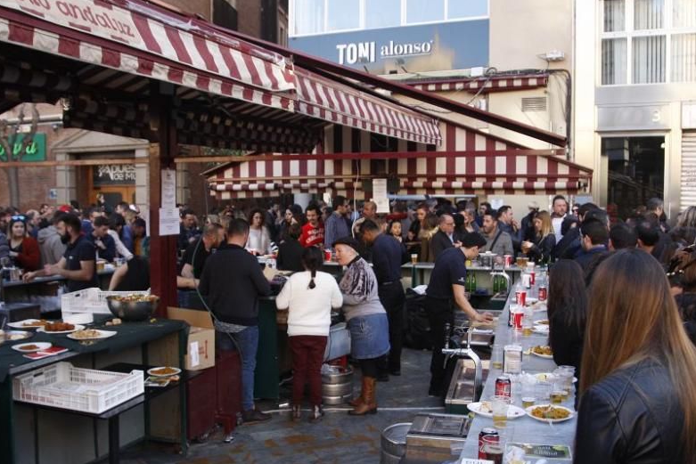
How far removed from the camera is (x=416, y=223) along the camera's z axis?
14781 mm

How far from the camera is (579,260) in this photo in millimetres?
7275

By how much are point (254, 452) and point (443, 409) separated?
2.35 m

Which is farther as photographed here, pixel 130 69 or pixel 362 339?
pixel 362 339

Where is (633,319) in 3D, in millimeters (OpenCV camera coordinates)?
(938, 288, 2399)

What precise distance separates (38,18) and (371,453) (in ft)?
15.0

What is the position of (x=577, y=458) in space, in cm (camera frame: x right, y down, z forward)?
(70, 69, 221)

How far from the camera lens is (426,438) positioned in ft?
13.4

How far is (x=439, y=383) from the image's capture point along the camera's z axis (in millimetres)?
8335

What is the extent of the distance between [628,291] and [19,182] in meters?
26.2

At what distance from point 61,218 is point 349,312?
6.07 m

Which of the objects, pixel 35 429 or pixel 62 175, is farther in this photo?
pixel 62 175

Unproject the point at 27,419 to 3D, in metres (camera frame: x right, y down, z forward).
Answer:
(-2.44, 1.42, 5.39)

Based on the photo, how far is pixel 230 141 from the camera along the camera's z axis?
9.39 m

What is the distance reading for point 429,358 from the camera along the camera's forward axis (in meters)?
10.3

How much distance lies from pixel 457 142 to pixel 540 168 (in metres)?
1.21

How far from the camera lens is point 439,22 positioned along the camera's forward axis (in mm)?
19235

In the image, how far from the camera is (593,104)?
17.6 metres

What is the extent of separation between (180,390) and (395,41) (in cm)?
1496

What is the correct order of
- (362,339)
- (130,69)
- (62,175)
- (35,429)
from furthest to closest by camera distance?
(62,175), (362,339), (35,429), (130,69)

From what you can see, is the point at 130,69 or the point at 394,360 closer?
the point at 130,69

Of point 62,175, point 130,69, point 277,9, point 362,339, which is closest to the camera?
point 130,69

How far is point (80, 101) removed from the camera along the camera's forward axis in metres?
6.43
